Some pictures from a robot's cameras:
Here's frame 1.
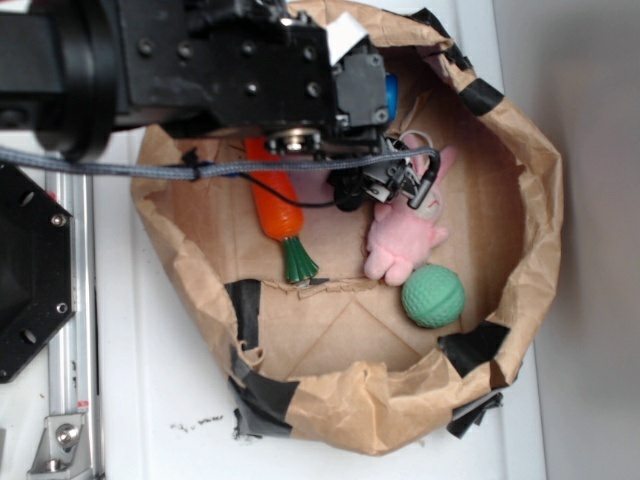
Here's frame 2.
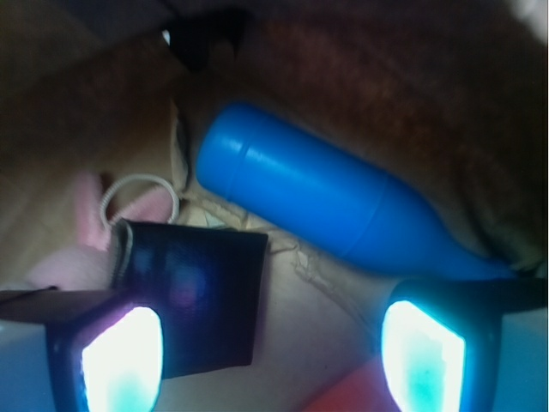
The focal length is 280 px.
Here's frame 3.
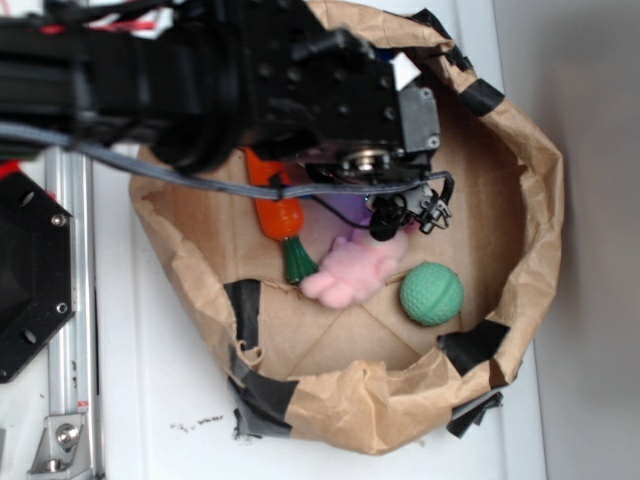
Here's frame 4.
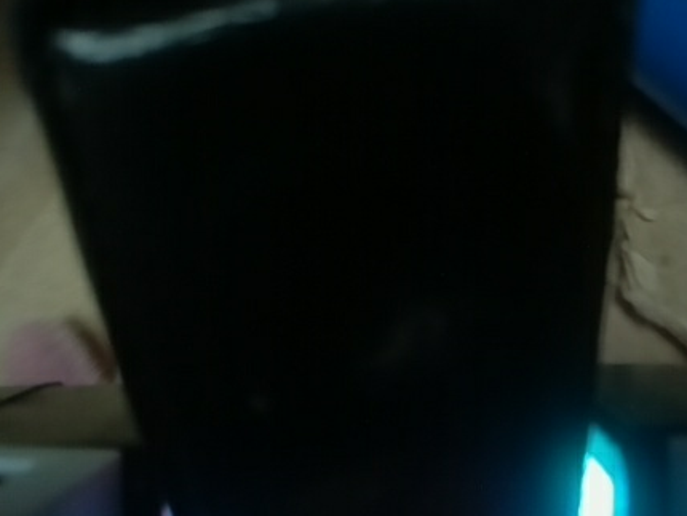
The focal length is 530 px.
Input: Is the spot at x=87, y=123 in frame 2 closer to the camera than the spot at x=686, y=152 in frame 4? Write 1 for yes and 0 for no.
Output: 0
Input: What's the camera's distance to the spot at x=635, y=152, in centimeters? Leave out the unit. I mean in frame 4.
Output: 8.2
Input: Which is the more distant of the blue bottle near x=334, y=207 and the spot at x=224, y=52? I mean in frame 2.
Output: spot at x=224, y=52
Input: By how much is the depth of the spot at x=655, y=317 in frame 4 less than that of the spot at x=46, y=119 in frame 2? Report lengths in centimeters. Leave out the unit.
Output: 2.4
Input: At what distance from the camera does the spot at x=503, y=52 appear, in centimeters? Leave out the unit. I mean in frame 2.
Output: 6.5
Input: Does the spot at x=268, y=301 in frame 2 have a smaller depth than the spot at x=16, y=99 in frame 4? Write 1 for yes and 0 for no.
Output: 0
